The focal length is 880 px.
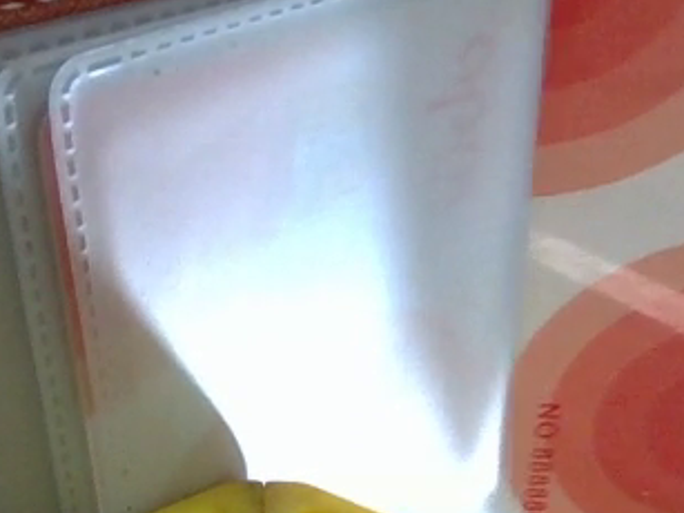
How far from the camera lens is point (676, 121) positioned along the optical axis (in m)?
0.096

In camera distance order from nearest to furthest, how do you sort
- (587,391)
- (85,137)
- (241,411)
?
(85,137)
(241,411)
(587,391)

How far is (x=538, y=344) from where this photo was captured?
11.2 centimetres

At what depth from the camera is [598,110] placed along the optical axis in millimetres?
97

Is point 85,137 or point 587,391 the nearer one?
point 85,137

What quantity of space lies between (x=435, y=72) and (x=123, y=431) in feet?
0.145

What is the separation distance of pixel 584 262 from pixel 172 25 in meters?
0.059

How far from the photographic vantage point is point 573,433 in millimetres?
118

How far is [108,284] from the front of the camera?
0.069 m

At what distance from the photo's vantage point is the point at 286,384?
0.290 feet

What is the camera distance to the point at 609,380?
4.45 inches

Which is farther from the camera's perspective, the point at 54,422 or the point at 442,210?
the point at 442,210

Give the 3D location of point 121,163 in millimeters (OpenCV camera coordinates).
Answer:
(-17, -7, 66)

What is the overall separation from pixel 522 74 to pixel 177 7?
0.041 meters

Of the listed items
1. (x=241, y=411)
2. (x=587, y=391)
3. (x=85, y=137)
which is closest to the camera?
(x=85, y=137)

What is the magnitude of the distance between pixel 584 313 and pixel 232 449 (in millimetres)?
47

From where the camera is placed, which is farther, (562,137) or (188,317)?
(562,137)

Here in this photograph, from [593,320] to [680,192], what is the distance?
1.9 cm

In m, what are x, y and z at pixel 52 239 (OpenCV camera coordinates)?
(-0.022, -0.001, 0.065)

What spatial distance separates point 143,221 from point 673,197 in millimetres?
61

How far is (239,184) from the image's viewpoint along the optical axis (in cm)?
7.4

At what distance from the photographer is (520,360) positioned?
4.46 inches

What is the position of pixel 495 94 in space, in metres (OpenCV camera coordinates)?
(0.016, -0.017, 0.092)
